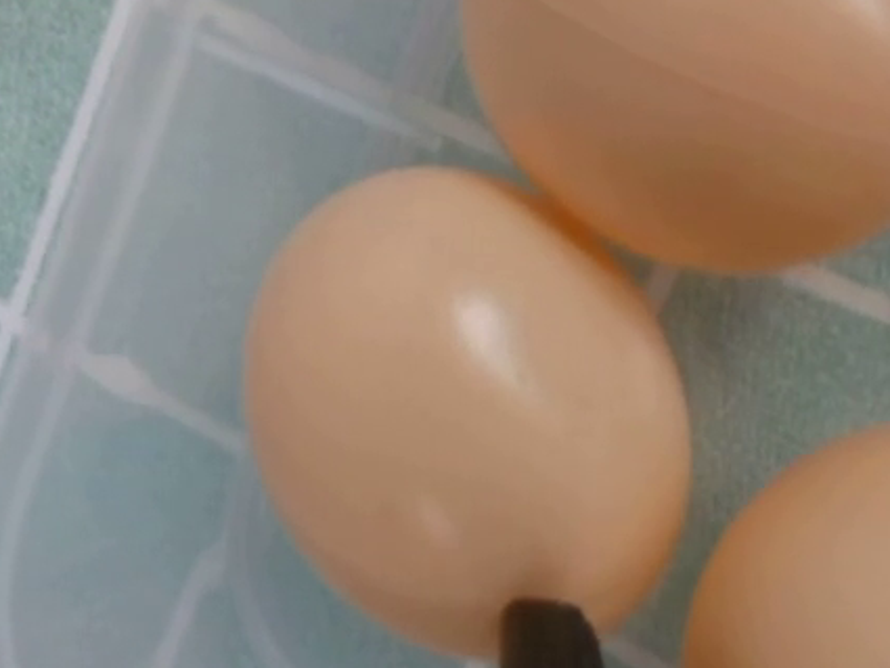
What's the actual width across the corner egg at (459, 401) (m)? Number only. 0.044
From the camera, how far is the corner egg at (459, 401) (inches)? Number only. 4.7
